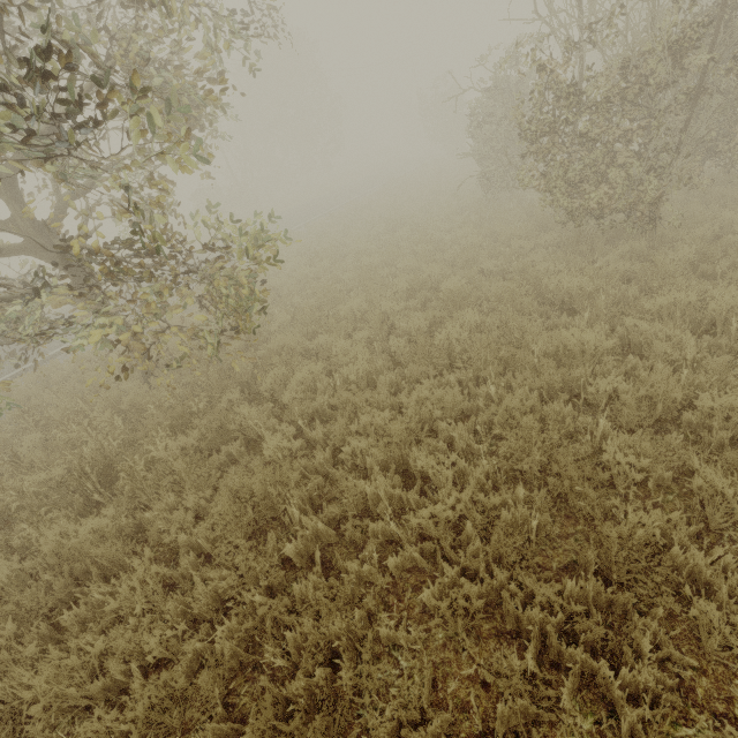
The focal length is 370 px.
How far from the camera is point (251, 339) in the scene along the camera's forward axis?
8.26 meters

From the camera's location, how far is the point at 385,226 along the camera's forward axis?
14.2 meters

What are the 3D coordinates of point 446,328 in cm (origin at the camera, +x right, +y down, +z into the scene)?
(134, -70, 634)

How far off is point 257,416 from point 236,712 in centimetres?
337

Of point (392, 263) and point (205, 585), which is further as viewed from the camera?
point (392, 263)

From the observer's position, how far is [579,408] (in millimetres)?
4645

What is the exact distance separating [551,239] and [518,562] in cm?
806

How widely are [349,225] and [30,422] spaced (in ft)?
44.8

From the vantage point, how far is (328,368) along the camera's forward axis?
6.44 meters

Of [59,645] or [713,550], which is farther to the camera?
[59,645]

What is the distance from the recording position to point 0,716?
3295 mm

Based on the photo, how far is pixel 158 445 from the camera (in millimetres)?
5230

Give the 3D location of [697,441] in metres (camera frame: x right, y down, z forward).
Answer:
(3.43, 0.75, 3.86)

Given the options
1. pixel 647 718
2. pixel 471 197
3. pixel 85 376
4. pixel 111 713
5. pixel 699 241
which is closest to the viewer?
pixel 647 718

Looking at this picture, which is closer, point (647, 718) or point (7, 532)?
point (647, 718)

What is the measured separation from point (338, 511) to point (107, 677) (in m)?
2.33

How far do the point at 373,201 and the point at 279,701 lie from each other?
2167 cm

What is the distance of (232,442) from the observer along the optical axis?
17.5 ft

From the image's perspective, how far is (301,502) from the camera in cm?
417

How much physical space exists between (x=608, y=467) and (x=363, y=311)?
5785 millimetres

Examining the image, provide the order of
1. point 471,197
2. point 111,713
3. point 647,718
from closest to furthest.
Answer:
1. point 647,718
2. point 111,713
3. point 471,197

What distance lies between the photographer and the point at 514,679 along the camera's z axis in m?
2.23

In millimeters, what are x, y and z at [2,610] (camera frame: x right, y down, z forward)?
(-3674, 2424, 3703)
